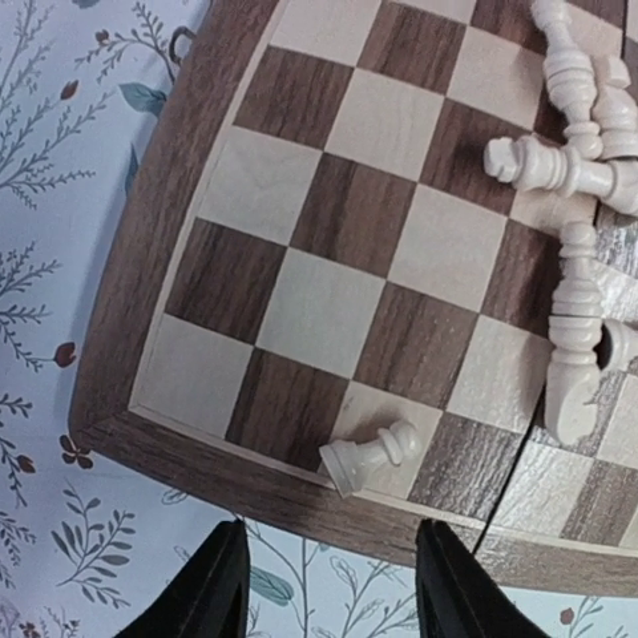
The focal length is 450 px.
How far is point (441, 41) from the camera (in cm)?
12.7
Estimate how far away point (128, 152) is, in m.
0.154
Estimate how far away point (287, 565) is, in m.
0.158
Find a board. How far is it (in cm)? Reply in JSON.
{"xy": [342, 282], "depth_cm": 13.0}
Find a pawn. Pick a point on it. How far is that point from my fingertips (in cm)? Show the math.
Where the fingertips would meet: at (333, 541), depth ≈ 9.4 cm
Pawn: at (351, 461), depth ≈ 11.8 cm
Forward = object depth − fingertip depth = 11.8 − 9.4 = 2.4 cm
Right of the fingertips ≈ 0.5 cm
Down from the fingertips ≈ -1.1 cm
Distance = √(forward² + right² + down²) = √(2.4² + 0.5² + (-1.1)²) = 2.7 cm
